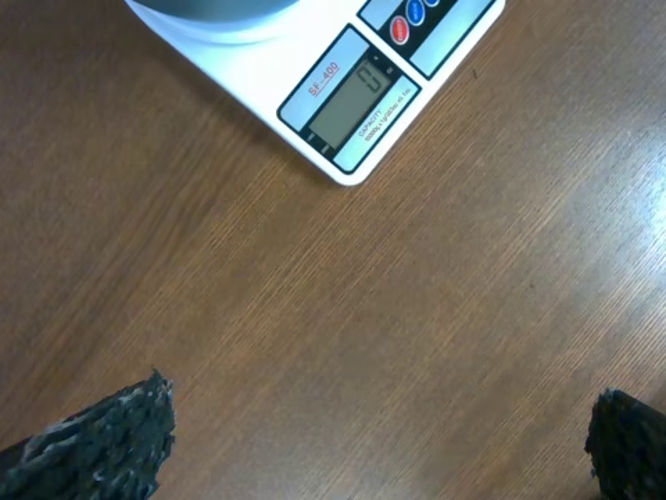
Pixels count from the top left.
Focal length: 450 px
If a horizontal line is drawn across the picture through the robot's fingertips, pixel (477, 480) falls below it.
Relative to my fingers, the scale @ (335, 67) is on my left.
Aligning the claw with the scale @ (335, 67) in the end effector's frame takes 1.2 inches left and 2.1 inches up.
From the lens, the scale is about 10.1 inches away.
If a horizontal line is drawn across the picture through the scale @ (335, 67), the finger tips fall below it.
